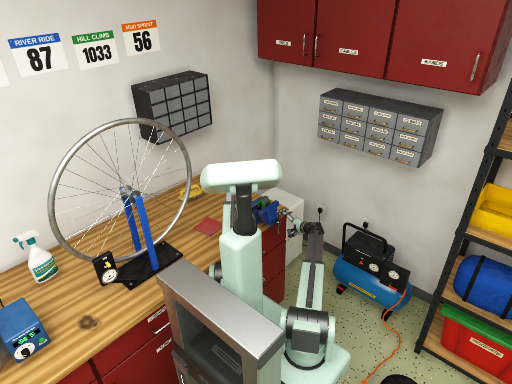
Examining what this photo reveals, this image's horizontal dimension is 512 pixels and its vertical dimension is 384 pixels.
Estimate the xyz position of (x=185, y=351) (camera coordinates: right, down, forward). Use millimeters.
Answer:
(-243, 550, 1223)

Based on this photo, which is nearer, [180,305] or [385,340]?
[180,305]

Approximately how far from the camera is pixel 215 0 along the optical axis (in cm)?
207.7

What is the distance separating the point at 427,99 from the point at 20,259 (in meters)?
2.32

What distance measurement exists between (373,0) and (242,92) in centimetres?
106.8

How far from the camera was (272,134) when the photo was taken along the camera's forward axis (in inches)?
116.03

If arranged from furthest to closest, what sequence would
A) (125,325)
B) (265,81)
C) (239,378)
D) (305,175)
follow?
1. (305,175)
2. (265,81)
3. (125,325)
4. (239,378)

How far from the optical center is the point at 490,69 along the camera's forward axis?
1555 millimetres

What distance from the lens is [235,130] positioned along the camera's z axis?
2.59 m

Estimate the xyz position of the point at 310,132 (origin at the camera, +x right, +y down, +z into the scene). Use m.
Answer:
(0.412, -0.450, 2.685)

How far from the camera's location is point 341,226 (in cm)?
287.0

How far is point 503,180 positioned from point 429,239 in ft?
2.03

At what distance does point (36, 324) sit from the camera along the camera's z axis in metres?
1.30

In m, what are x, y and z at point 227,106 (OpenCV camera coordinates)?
(-0.197, -0.590, 2.448)

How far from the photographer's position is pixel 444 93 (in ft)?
6.39

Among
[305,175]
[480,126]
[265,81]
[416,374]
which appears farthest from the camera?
[305,175]

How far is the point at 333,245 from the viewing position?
9.914 feet

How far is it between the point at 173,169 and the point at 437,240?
179.4 cm

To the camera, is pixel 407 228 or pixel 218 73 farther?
pixel 407 228

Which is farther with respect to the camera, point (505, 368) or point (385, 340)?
point (385, 340)

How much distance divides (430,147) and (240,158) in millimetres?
1326

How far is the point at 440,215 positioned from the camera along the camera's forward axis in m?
2.26

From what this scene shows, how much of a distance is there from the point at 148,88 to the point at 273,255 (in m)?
1.19
